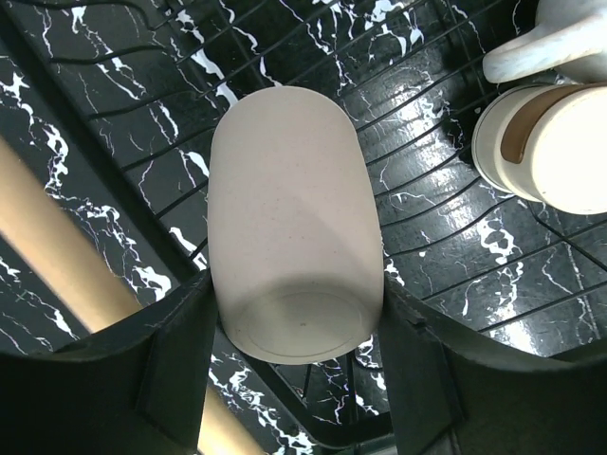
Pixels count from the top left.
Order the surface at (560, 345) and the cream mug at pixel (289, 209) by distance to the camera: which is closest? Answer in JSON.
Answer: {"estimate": "cream mug at pixel (289, 209)"}
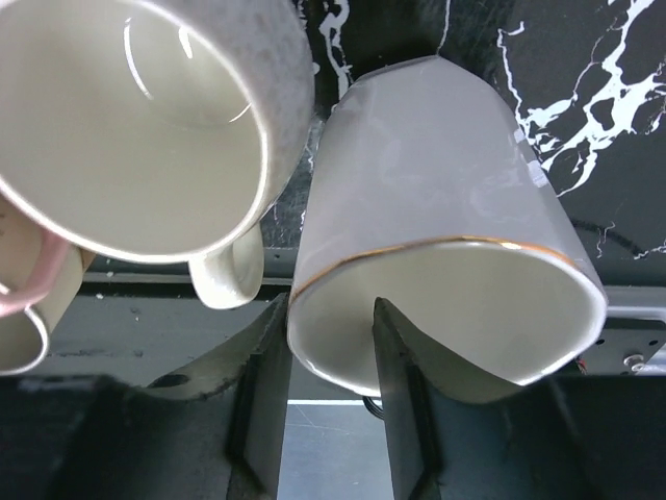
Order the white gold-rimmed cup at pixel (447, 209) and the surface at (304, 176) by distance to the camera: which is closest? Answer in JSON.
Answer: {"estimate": "white gold-rimmed cup at pixel (447, 209)"}
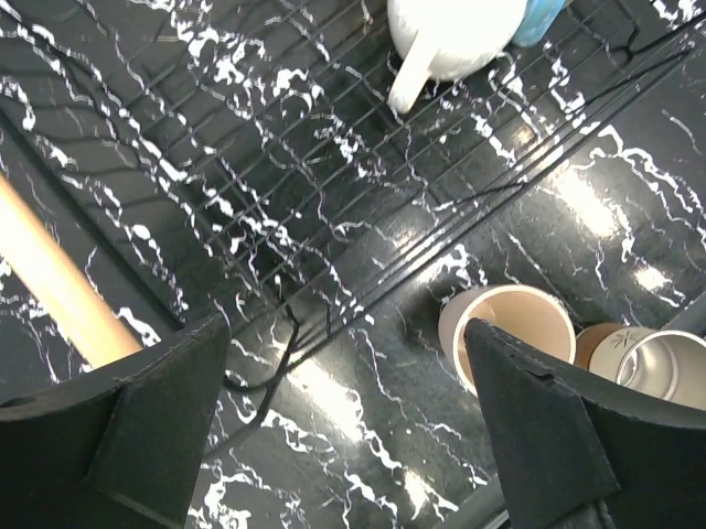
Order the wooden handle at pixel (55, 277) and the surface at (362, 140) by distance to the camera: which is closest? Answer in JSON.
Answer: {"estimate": "wooden handle at pixel (55, 277)"}
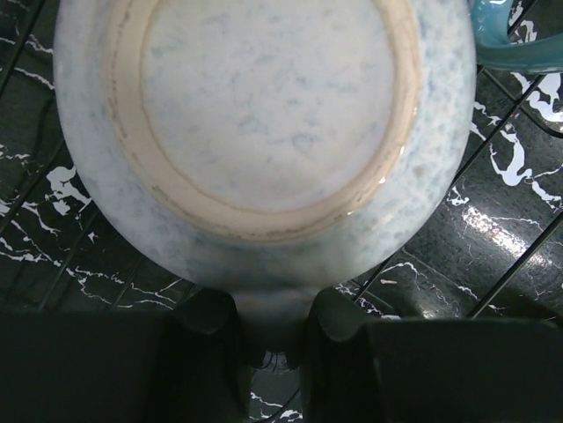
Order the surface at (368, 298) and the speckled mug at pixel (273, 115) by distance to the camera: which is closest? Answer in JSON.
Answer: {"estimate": "speckled mug at pixel (273, 115)"}
